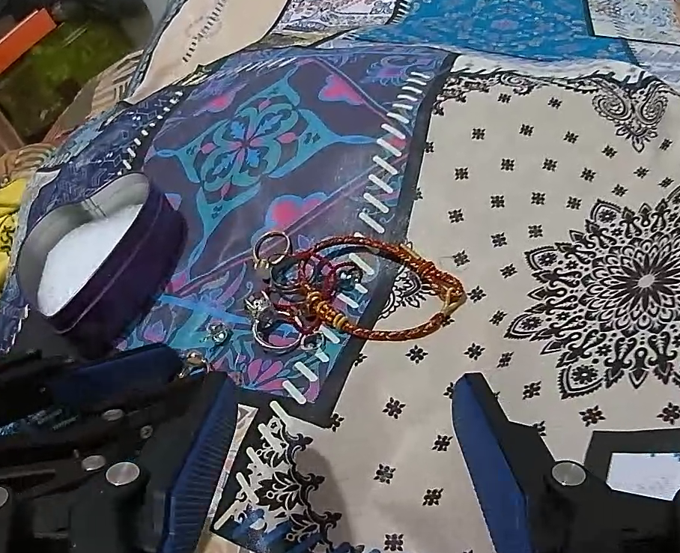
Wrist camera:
bed cover position in the image = [654, 261]
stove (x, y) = Stove not visible.
